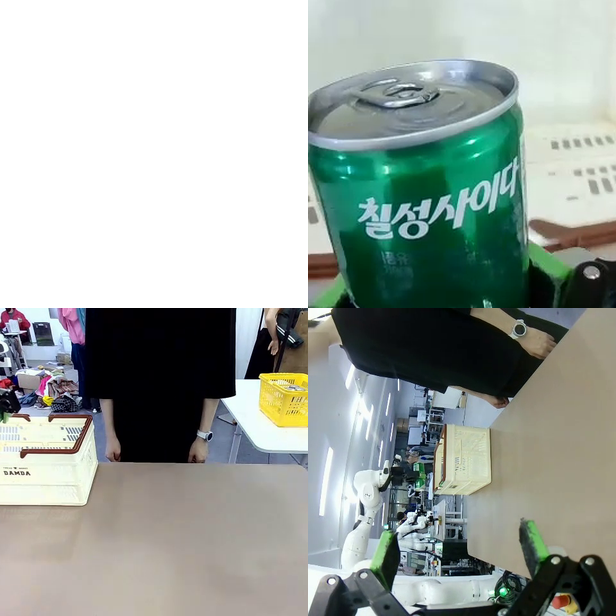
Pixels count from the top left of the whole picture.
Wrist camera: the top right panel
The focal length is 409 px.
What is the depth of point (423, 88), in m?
0.105
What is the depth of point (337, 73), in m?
0.384
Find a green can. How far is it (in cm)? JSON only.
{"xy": [415, 199], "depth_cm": 8.4}
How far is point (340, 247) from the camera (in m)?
0.097
